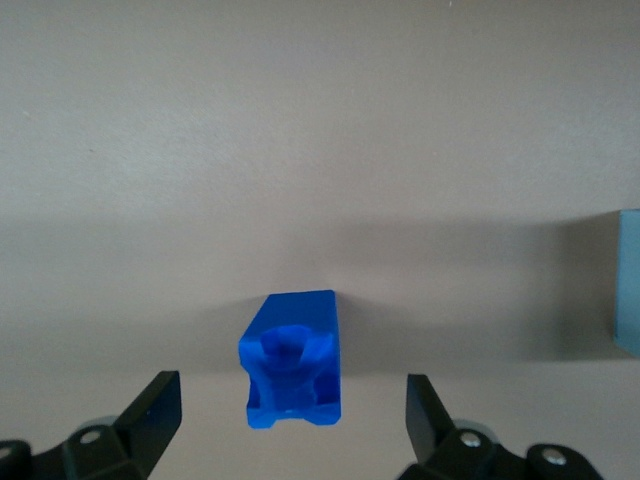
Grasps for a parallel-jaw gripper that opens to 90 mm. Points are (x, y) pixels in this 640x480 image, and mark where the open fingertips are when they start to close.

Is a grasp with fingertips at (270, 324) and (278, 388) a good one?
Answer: No

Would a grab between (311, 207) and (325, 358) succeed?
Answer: No

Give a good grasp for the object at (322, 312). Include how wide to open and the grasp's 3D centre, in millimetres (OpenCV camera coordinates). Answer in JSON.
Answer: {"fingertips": [[231, 360], [361, 349]], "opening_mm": 69, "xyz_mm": [-15, 60, 200]}

